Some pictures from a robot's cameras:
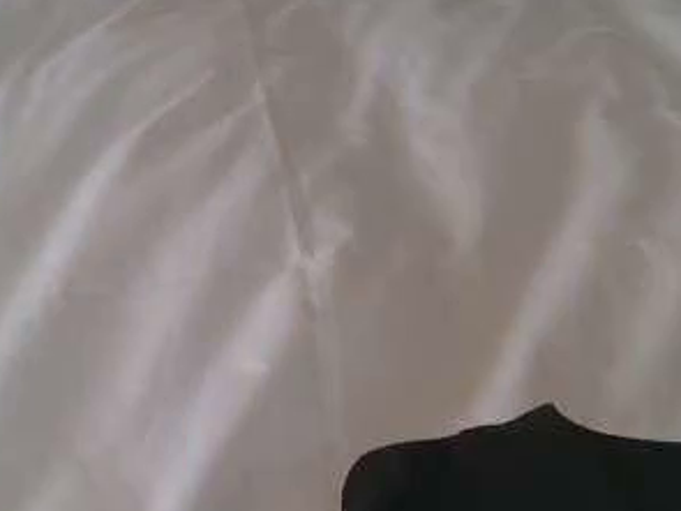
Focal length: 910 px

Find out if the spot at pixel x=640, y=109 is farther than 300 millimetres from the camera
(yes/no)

Yes

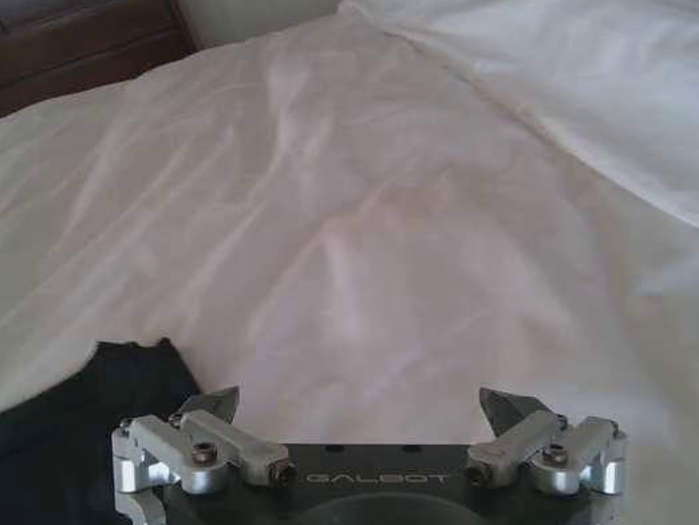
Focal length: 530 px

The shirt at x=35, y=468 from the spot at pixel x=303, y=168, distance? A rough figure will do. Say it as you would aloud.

Three hundred fifty millimetres

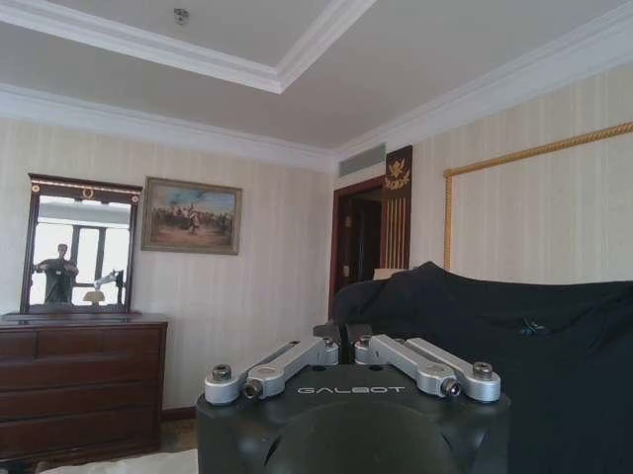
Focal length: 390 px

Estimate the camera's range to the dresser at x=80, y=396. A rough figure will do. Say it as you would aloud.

Two thousand four hundred thirty-eight millimetres

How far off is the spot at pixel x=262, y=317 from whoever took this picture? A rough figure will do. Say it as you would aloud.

Three thousand five hundred ten millimetres

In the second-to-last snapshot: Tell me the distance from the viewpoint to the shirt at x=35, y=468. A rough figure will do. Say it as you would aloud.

Three hundred twelve millimetres

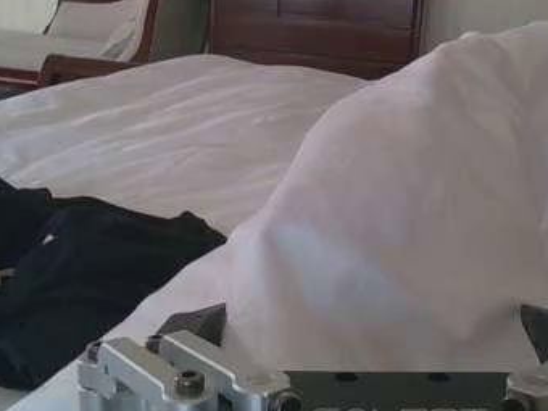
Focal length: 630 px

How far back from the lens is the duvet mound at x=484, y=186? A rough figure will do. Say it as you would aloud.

Two hundred fifty-six millimetres

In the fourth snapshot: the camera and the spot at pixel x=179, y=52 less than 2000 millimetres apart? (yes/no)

No

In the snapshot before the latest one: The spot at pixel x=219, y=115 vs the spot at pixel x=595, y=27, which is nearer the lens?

The spot at pixel x=595, y=27

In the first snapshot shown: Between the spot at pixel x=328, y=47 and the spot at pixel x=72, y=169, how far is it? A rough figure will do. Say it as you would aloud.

Two hundred ninety-two millimetres

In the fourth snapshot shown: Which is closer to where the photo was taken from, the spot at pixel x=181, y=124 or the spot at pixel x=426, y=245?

The spot at pixel x=426, y=245

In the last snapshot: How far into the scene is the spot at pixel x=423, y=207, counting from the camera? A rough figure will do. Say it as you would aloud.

Two hundred thirty millimetres

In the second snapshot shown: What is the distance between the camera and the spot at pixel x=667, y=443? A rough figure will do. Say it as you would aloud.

Two hundred forty-four millimetres

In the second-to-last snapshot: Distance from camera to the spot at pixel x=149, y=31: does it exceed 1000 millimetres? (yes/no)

Yes

